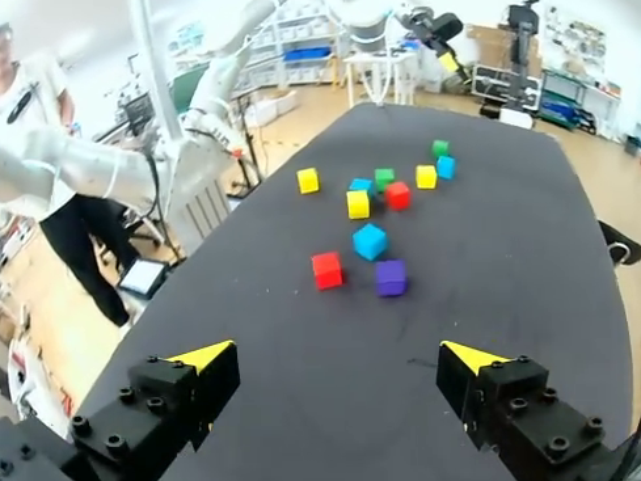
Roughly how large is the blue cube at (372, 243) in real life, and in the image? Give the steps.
Real size ≈ 4.3 cm
Edge pixels: (359, 229), (381, 254)
Size in the image = √((381 - 359)² + (254 - 229)²) = 33 px
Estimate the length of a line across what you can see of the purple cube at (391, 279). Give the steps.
Real size ≈ 3.9 cm
Edge pixels: (391, 261), (391, 295)
Size in the image = 295 - 261 = 34 px
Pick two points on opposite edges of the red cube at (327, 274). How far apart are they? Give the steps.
Real size ≈ 4.2 cm
Edge pixels: (323, 253), (331, 288)
Size in the image = √((331 - 323)² + (288 - 253)²) = 36 px
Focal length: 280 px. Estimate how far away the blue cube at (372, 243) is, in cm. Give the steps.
Distance = focal length × real size / size in the image = 280 × 4.3 / 33 = 36.5 cm
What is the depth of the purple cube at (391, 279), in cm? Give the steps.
Distance = focal length × real size / size in the image = 280 × 3.9 / 34 = 32.1 cm
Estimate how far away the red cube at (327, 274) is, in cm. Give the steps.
Distance = focal length × real size / size in the image = 280 × 4.2 / 36 = 32.7 cm
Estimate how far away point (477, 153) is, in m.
0.559
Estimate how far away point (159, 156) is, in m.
0.557
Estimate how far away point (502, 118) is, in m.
2.087
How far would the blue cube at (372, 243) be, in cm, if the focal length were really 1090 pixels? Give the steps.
Distance = focal length × real size / size in the image = 1090 × 4.3 / 33 = 142.0 cm
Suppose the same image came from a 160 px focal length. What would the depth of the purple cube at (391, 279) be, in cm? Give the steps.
Distance = focal length × real size / size in the image = 160 × 3.9 / 34 = 18.4 cm
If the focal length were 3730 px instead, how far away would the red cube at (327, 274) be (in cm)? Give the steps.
Distance = focal length × real size / size in the image = 3730 × 4.2 / 36 = 435.2 cm
